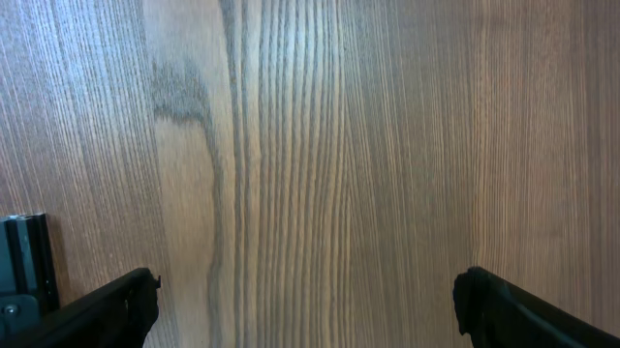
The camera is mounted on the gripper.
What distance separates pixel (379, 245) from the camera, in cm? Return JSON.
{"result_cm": 28.1}

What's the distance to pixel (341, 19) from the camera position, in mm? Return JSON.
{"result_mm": 257}

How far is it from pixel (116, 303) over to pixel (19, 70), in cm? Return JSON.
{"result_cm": 24.3}

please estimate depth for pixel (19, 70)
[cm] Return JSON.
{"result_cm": 22.3}

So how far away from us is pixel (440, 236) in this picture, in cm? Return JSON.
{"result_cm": 29.1}

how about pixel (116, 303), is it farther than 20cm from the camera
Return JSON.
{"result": false}

